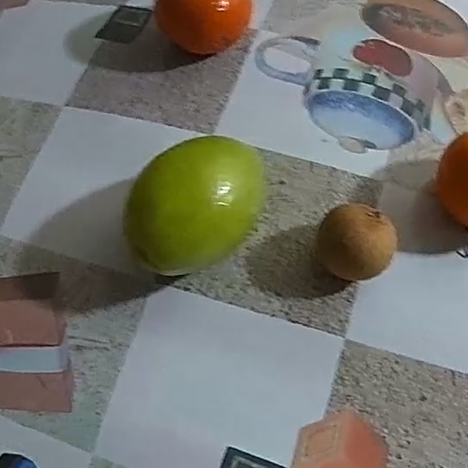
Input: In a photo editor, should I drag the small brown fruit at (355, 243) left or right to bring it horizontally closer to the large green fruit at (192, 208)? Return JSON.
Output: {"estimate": "left"}
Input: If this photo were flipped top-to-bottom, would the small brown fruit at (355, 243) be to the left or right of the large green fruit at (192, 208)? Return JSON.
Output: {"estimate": "right"}
